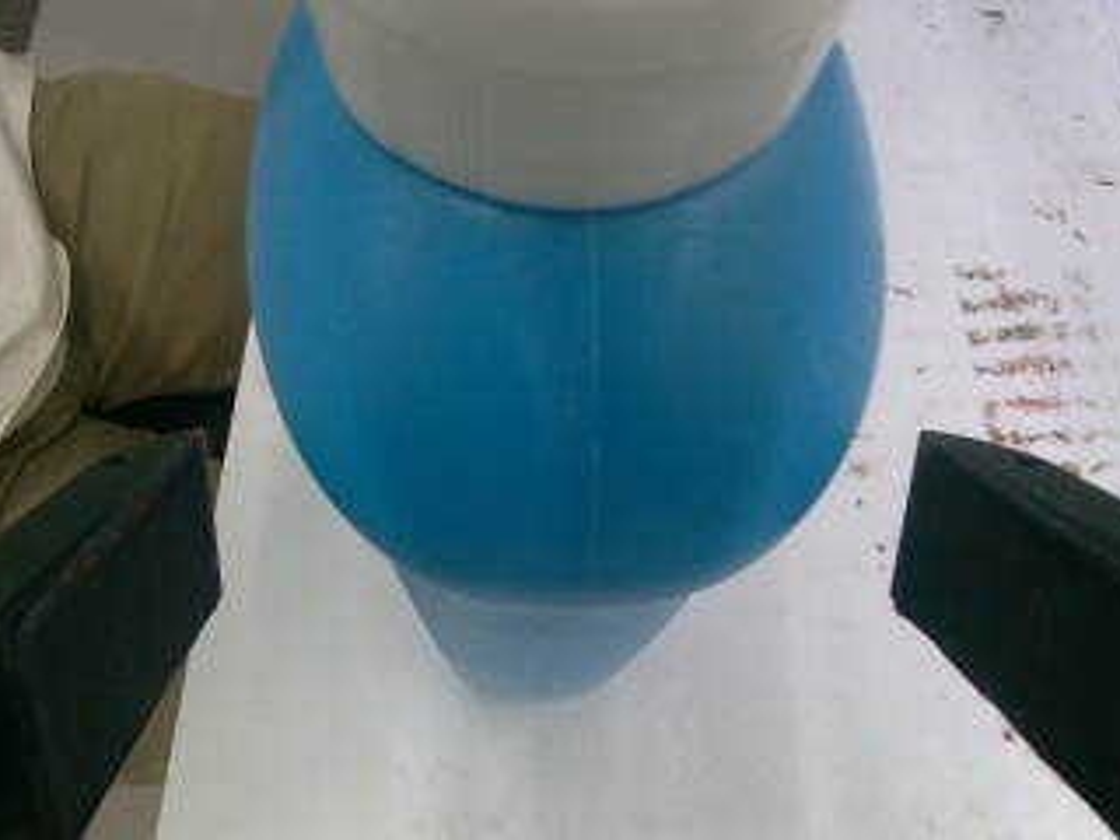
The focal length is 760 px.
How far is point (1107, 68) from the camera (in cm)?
27.0
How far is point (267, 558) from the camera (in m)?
0.212
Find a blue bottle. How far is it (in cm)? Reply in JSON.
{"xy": [572, 379], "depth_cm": 4.7}
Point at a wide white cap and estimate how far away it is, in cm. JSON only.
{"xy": [568, 103], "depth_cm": 3.6}
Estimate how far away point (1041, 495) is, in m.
0.076
